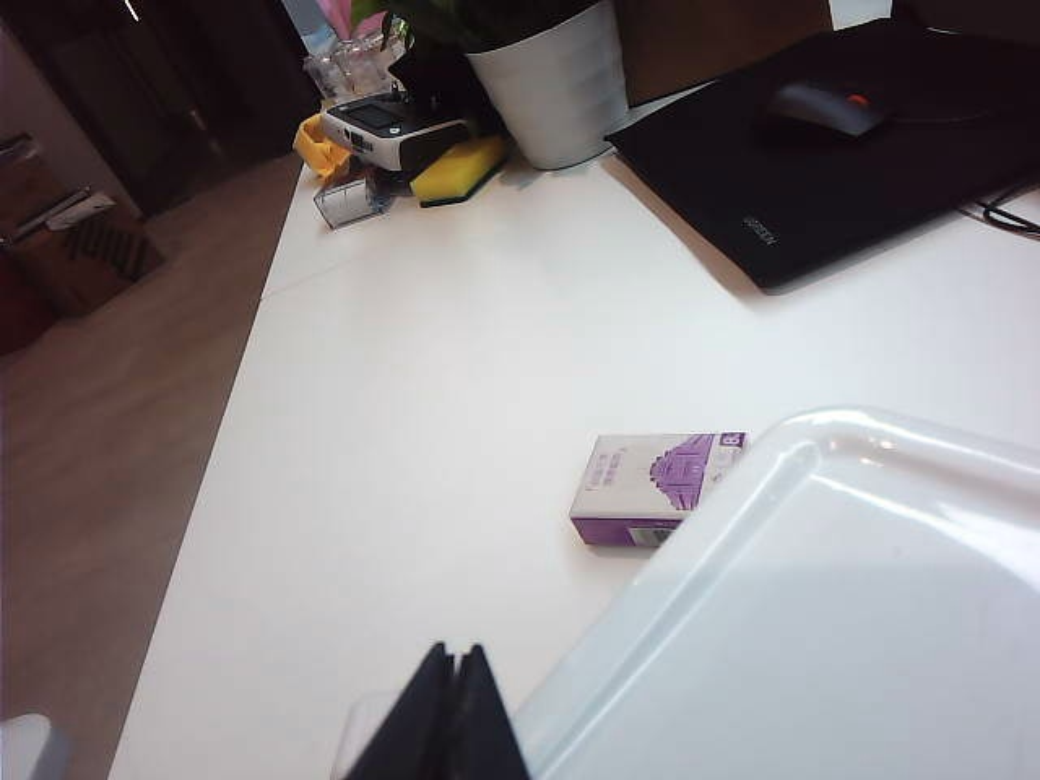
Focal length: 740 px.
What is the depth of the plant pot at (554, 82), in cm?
72.9
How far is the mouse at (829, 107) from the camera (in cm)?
56.2
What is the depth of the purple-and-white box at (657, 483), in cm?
36.0
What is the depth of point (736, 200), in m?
0.527
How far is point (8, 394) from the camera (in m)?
3.262
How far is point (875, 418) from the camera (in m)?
0.356
